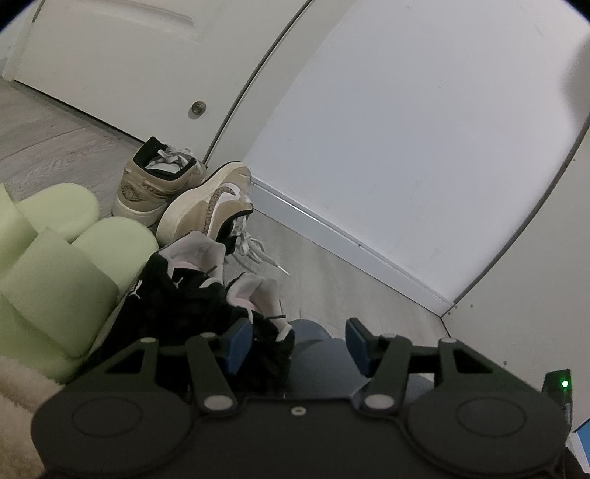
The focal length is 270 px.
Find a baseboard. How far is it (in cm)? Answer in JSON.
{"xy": [269, 202], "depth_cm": 57.7}
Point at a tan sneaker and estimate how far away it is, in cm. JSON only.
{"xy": [160, 172], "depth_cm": 32.8}
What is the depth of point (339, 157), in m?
0.536
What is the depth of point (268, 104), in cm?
47.1
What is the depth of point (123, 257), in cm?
24.7
